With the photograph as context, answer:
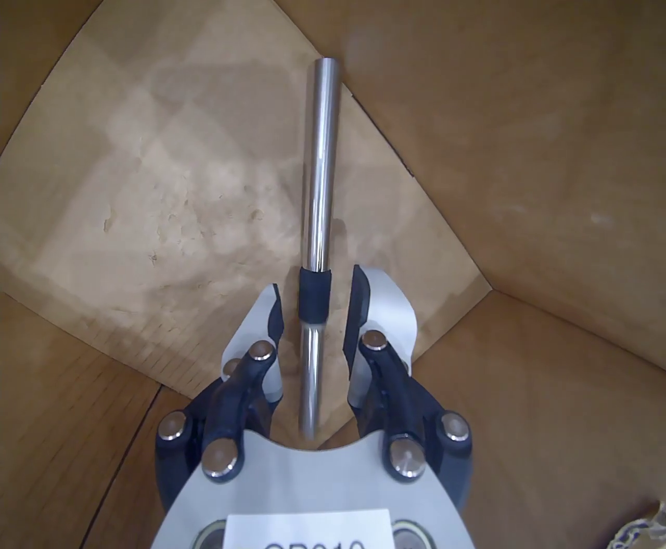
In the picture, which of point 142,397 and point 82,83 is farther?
point 142,397

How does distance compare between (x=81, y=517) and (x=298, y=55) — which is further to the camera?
(x=298, y=55)

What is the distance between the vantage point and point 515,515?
112mm

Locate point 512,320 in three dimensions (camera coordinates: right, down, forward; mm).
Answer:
(141, 31, 180)

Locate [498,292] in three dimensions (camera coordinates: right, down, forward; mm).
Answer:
(148, 11, 204)

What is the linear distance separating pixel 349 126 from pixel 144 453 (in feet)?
0.753

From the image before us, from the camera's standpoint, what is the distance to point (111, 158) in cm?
13.5

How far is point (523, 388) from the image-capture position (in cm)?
14.7

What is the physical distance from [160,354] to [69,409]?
0.053 m

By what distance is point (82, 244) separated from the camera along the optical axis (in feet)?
0.477

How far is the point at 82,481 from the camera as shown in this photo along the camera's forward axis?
112 mm

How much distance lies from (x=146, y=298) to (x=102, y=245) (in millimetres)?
40

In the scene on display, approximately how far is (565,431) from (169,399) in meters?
0.241

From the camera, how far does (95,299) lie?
0.512ft

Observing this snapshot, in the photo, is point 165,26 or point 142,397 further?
point 142,397

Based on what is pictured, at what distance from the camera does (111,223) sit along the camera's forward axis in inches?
5.73

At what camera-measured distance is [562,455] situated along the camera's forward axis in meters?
0.114
